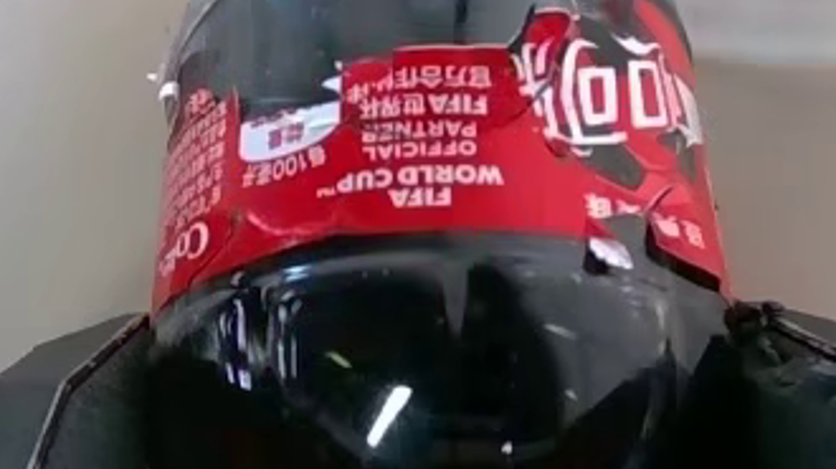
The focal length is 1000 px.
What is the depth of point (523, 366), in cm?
7.6
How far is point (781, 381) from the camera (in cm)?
8.2
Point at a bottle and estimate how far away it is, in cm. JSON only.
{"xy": [439, 264], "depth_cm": 7.9}
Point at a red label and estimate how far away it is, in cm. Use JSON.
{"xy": [558, 133], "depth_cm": 8.5}
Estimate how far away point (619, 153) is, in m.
0.09
